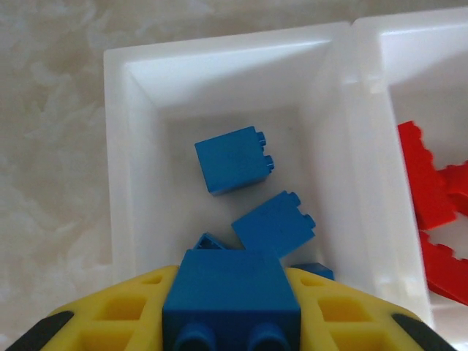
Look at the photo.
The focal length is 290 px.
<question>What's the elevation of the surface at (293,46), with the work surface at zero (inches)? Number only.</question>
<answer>3.0</answer>
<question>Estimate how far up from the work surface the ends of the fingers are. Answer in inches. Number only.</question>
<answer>4.2</answer>
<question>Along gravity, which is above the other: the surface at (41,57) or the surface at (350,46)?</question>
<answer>surface at (350,46)</answer>
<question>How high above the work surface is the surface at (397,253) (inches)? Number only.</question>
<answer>3.1</answer>
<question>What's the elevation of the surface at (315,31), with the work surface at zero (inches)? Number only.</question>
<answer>3.1</answer>
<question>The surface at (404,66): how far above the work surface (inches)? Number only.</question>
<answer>1.7</answer>
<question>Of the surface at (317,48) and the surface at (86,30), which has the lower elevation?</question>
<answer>surface at (86,30)</answer>
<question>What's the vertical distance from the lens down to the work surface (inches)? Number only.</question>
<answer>8.1</answer>
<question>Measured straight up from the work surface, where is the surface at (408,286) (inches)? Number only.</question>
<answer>3.1</answer>
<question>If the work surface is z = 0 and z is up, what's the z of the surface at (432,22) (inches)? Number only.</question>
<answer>3.1</answer>
